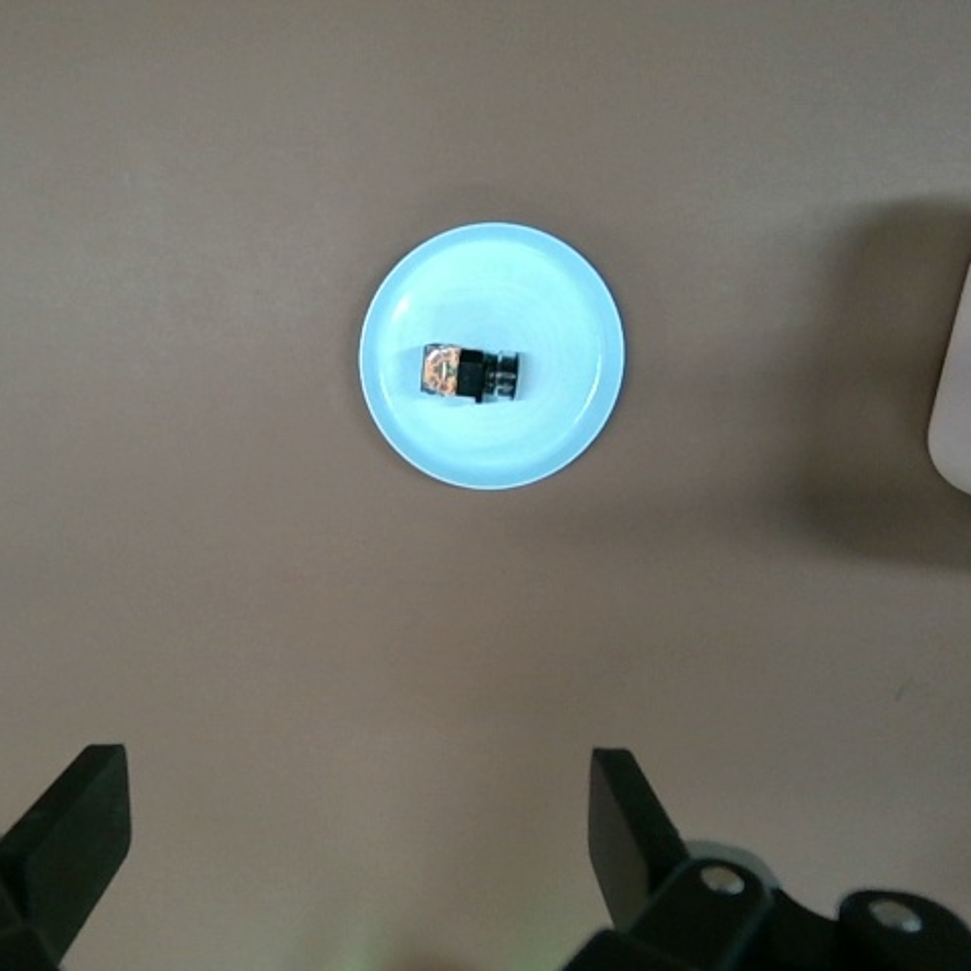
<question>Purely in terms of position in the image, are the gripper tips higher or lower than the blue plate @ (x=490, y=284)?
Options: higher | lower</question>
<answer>lower</answer>
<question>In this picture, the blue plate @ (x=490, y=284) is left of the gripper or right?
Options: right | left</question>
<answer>right</answer>
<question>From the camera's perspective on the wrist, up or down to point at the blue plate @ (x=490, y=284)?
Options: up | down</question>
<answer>up</answer>
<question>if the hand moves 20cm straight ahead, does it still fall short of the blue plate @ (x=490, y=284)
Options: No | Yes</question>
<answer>Yes</answer>
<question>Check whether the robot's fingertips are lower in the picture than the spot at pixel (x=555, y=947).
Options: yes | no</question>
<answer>no</answer>
